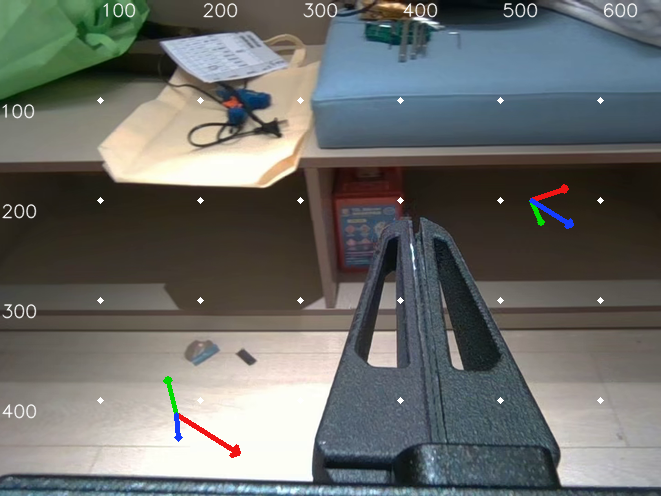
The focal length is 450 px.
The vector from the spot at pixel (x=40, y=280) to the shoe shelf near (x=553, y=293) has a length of 112 cm.
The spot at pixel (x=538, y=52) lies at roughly 68 cm from the camera.
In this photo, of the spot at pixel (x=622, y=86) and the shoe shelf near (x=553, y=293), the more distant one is the shoe shelf near (x=553, y=293).
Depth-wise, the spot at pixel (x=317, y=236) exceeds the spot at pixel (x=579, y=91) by 18 cm.
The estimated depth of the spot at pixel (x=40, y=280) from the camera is 106 cm.
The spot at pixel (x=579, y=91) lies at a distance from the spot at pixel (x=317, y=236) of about 46 cm.
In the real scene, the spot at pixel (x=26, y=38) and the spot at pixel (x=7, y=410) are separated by 69 cm, point to point.
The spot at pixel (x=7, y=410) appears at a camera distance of 91 cm.
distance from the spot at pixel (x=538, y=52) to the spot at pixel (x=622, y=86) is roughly 14 cm
